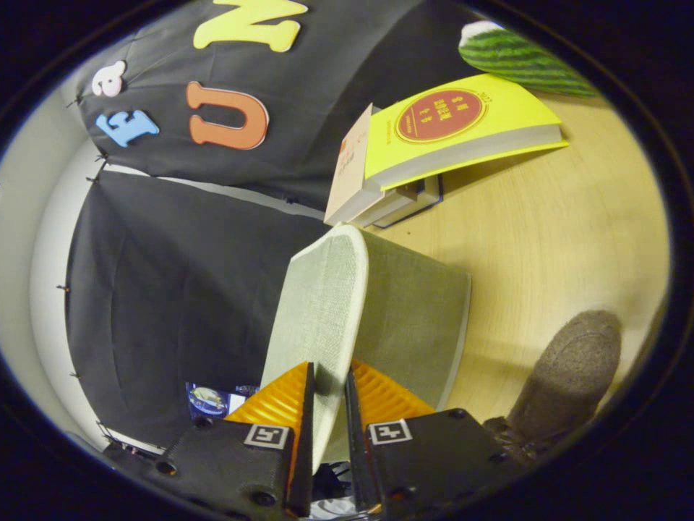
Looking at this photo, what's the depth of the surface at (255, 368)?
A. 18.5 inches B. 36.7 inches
B. 36.7 inches
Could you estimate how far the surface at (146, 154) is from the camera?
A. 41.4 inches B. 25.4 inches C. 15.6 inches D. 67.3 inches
B. 25.4 inches
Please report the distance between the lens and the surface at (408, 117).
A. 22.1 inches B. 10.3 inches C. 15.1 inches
B. 10.3 inches
